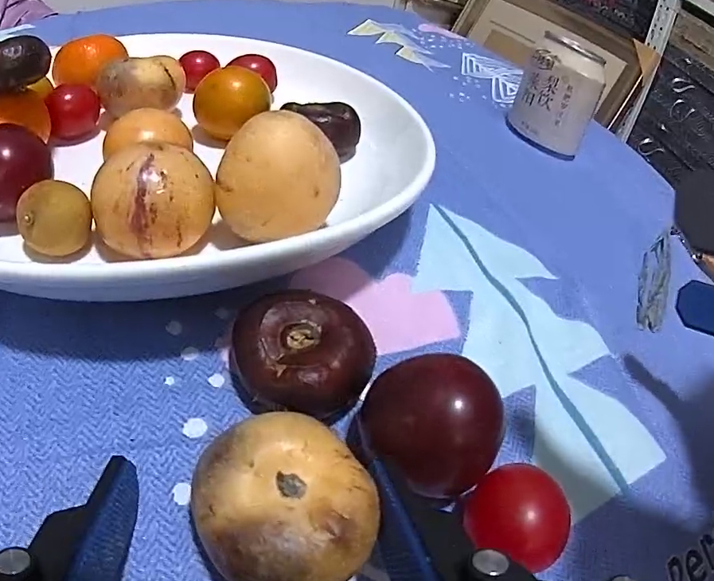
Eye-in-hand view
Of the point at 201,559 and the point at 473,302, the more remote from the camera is the point at 473,302.
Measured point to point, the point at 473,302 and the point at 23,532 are 0.18 metres apart.
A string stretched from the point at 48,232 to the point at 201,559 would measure 0.11 metres.
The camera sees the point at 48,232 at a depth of 0.14 metres.
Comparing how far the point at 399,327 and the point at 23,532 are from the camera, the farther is the point at 399,327.
